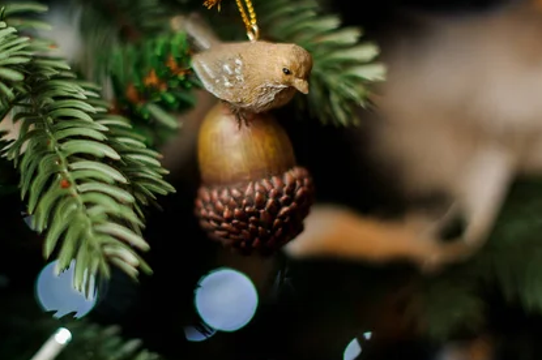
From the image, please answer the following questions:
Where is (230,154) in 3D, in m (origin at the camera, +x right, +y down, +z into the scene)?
(-0.02, -0.01, 0.34)

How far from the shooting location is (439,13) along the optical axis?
0.62 metres

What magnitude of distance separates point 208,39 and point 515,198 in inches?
13.2

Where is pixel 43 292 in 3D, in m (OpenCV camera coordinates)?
(-0.13, 0.06, 0.45)

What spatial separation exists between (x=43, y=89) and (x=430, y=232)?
367mm

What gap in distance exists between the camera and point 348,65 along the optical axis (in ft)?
1.24

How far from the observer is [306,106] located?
0.43 meters

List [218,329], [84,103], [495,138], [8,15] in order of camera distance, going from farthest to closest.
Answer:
[495,138] → [218,329] → [8,15] → [84,103]

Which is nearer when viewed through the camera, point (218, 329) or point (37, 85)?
point (37, 85)

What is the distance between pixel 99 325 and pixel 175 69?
157 millimetres

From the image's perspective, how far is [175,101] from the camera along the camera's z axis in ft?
1.22

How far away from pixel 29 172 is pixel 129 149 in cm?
4

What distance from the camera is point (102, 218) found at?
26cm

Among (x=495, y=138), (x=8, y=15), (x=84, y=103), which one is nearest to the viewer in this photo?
(x=84, y=103)

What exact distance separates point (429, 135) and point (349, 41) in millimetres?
286

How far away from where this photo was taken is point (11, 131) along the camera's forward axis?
33 cm

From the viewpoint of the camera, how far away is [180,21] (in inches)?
15.3

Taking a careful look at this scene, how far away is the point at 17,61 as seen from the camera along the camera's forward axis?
27 centimetres

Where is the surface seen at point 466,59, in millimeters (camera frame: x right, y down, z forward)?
(160, -99, 641)

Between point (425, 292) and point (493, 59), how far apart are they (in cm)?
21

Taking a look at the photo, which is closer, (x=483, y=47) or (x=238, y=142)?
(x=238, y=142)

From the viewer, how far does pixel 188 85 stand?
1.18 ft

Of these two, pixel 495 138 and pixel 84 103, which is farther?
pixel 495 138
